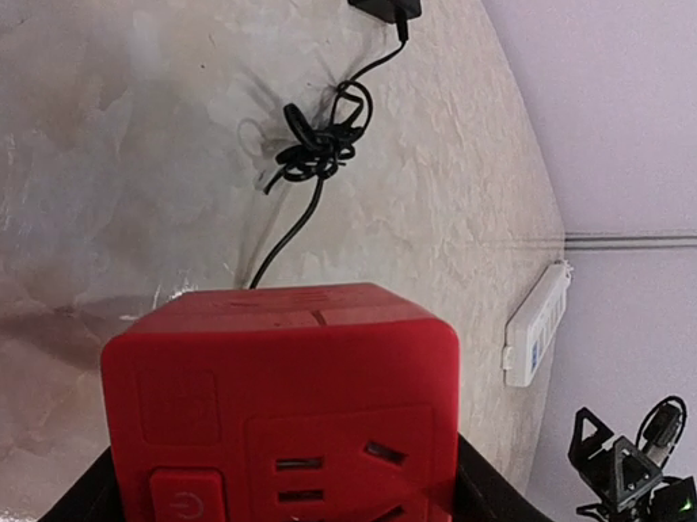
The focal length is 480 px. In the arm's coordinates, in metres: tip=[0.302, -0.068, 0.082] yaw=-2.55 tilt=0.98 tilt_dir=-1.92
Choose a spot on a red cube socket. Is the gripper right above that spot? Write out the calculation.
Red cube socket: at (280, 411)
Going straight down, the gripper lands at: (110, 384)
Offset right in the picture ≈ -0.021 m (as if seen from straight overhead; perspective puts the point's pixel right of the landing spot)
Offset up in the picture ≈ 0.020 m (as if seen from straight overhead; perspective puts the point's pixel below the landing spot)
Picture right, in the arm's axes = (cos(yaw), sin(yaw)) = (cos(-2.55), sin(-2.55)) = (-0.830, -0.558)
Picture up, in the arm's axes = (-sin(yaw), cos(yaw)) = (0.558, -0.830)
Move = offset right · picture right + offset up · picture up = -0.021 · (-0.830, -0.558) + 0.020 · (0.558, -0.830) = (0.029, -0.005) m
New position = tip + move = (0.302, -0.068) + (0.029, -0.005) = (0.331, -0.073) m
Length of the move = √(0.029² + (-0.005)²) = 0.029 m
Lined up (within 0.02 m)? 0.029 ≥ 0.02, so no
